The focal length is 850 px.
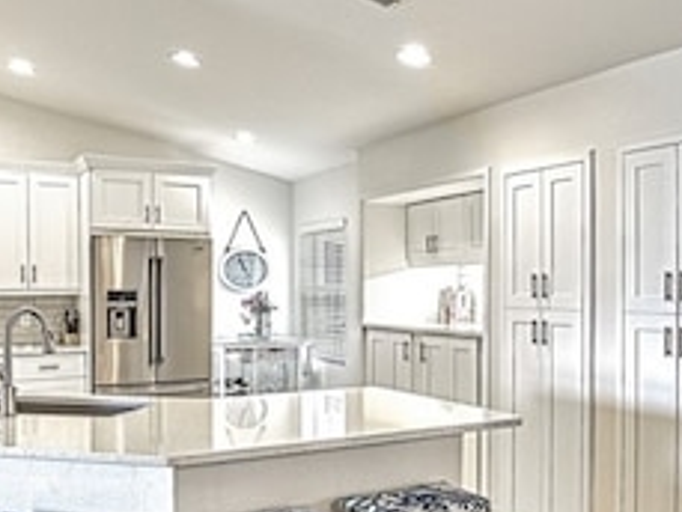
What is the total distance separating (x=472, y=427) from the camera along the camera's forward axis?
2824 millimetres

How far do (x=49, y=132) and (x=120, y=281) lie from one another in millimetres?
1499

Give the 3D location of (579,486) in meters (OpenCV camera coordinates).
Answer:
(1.21, 1.17, 4.15)

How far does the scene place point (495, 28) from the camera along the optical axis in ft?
12.3

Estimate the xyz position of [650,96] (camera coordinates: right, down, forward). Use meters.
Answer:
(1.42, -0.72, 3.82)

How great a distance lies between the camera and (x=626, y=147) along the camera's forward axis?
3.92 meters

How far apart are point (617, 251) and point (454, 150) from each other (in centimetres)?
161

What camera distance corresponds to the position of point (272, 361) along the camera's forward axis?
7296 millimetres

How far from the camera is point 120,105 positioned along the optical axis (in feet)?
21.1

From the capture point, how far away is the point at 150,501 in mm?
2611

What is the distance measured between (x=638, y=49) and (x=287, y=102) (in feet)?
7.84

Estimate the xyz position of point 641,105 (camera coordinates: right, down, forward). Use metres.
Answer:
(1.40, -0.69, 3.86)

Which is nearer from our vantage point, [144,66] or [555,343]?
[555,343]

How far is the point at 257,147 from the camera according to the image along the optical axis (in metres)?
7.00

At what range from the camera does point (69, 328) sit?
6.68 metres

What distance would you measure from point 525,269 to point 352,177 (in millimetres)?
2471

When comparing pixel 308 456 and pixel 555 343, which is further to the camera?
pixel 555 343

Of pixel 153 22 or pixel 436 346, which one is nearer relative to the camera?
pixel 153 22

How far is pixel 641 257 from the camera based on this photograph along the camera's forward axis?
3.82 m

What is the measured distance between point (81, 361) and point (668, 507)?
431 centimetres

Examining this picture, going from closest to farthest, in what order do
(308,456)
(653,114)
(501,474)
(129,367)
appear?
(308,456) < (653,114) < (501,474) < (129,367)

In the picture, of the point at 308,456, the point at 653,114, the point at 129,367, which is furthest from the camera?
the point at 129,367

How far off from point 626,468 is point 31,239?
179 inches
